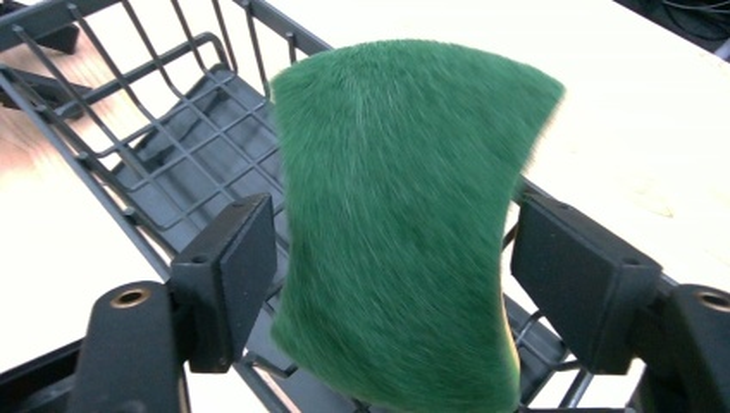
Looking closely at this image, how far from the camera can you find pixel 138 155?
191mm

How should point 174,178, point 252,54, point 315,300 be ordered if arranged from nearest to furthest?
point 315,300 < point 174,178 < point 252,54

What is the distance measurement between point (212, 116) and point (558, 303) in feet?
0.621

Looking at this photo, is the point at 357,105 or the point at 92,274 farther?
the point at 92,274

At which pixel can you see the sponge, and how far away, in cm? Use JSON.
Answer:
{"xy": [405, 214], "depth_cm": 8.2}

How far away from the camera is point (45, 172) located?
0.224 meters

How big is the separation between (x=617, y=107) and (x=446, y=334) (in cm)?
27.2

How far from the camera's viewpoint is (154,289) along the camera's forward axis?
64 millimetres

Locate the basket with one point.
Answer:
(162,155)

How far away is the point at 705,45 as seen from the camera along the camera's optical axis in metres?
1.286

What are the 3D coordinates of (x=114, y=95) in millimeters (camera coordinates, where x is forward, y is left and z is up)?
(260, 175, 78)

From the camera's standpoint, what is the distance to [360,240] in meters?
0.083

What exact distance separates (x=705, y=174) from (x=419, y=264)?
0.885 feet

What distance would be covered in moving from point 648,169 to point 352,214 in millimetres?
250

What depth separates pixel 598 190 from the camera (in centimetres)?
23.5

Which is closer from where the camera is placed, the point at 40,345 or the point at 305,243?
the point at 305,243

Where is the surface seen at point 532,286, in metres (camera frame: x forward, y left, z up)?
(0.089, -0.040, -0.019)

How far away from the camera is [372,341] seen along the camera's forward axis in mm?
82

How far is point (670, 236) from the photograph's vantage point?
220 millimetres
